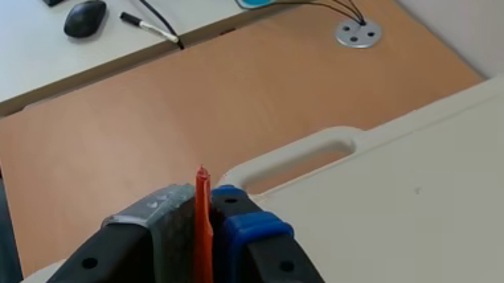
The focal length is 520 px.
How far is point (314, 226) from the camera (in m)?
0.392
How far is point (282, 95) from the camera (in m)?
0.787
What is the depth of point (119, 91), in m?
0.831
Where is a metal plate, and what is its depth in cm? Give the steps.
Pixel: (356, 36)
Endpoints: (336, 33), (380, 33)
Span in the image = 380 - 336 = 44 px
True span: about 7.1 cm
Distance from the camera = focal length * true span / span in the image = 520 * 7.1 / 44 = 83.9 cm
